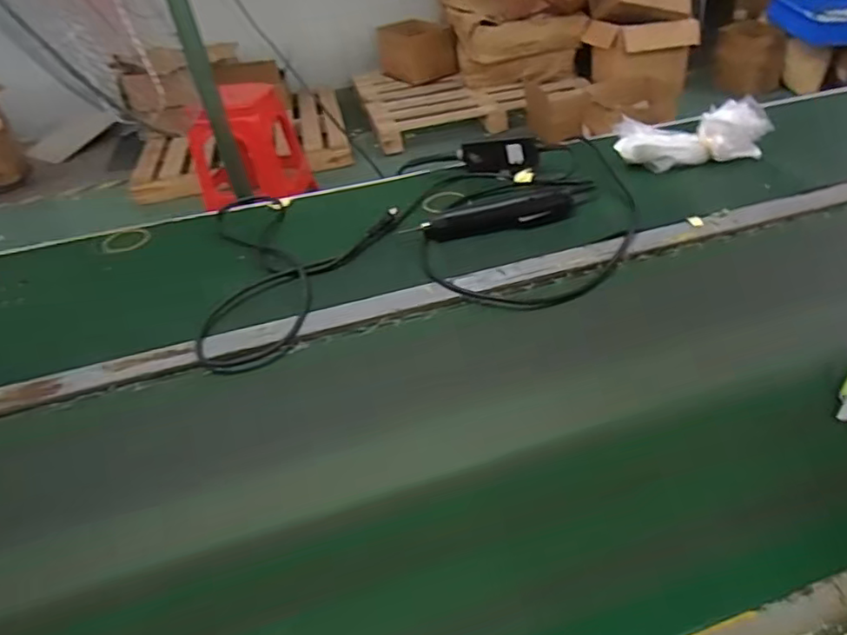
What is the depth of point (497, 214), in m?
0.779
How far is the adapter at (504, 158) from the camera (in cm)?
92.1
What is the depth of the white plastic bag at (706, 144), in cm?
91.1
